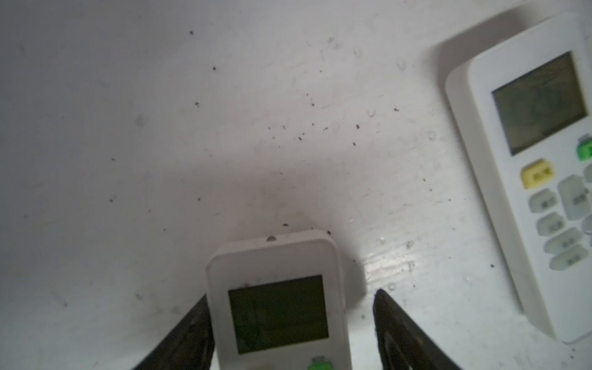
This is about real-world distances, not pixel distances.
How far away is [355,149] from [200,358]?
0.330 feet

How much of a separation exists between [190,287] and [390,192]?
0.333 ft

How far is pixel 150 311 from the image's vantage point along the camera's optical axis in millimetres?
97

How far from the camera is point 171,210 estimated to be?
0.09 meters

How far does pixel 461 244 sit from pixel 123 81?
16.9cm

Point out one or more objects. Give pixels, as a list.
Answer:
- white remote (278,307)

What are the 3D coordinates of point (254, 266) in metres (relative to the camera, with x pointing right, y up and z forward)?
(-0.015, -0.031, 0.079)

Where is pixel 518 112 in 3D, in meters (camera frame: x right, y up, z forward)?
(0.090, 0.026, 0.084)

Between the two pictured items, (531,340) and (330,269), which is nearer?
(330,269)

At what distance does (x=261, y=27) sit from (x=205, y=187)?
2.68 inches

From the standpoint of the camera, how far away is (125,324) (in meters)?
0.10

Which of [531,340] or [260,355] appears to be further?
[531,340]

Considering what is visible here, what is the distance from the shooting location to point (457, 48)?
0.303 ft

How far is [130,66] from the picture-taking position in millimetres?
88

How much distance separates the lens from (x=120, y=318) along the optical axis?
0.316 ft

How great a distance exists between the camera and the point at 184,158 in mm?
90

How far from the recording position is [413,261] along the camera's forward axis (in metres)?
0.10
